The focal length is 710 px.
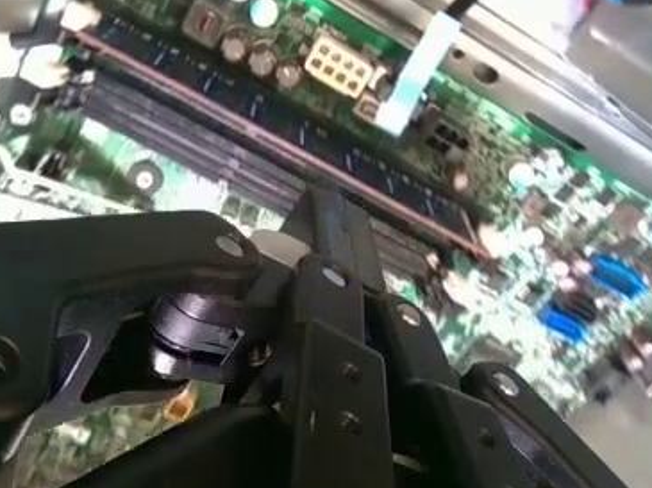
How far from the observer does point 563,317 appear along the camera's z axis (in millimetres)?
260

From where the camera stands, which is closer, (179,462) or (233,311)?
(179,462)

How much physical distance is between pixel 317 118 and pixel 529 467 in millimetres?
137

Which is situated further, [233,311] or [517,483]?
[233,311]

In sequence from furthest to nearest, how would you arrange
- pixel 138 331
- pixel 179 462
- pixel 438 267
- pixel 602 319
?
pixel 602 319
pixel 438 267
pixel 138 331
pixel 179 462

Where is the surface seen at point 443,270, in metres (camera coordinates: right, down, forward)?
(0.040, 0.009, 0.242)

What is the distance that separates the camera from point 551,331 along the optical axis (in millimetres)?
269

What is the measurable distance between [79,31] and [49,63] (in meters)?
0.019

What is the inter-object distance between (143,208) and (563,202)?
0.473ft

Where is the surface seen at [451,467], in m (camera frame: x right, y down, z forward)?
(0.015, 0.027, 0.085)

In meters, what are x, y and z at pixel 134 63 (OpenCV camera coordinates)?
(-0.052, -0.049, 0.190)

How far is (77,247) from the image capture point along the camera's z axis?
0.091 metres

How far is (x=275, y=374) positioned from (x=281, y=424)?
0.052 feet

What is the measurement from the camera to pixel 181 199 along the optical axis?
0.241m

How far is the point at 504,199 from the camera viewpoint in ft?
0.797

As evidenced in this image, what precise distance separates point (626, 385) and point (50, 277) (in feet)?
0.810

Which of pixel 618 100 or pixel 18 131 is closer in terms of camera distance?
pixel 618 100

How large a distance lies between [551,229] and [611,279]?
0.030 metres

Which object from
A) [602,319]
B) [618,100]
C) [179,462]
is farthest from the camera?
[602,319]

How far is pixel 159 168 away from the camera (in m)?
0.235

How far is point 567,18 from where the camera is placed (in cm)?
22.8

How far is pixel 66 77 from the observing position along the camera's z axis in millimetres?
207

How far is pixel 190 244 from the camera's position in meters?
0.106
